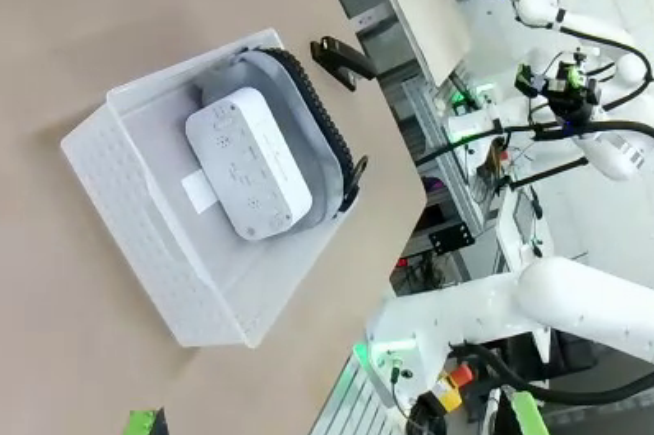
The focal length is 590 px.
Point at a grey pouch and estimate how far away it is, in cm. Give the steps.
Location: (317, 148)
Endpoints: (234, 56), (339, 211)
Apparent span = √((339 − 234)² + (211 − 56)²) = 187 px
Physical span ≈ 18.4 cm
Depth = focal length × physical span ÷ apparent span = 590 × 18.4 ÷ 187 = 58.1 cm
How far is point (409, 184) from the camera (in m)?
1.056
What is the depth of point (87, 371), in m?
0.395
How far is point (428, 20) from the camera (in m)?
2.071
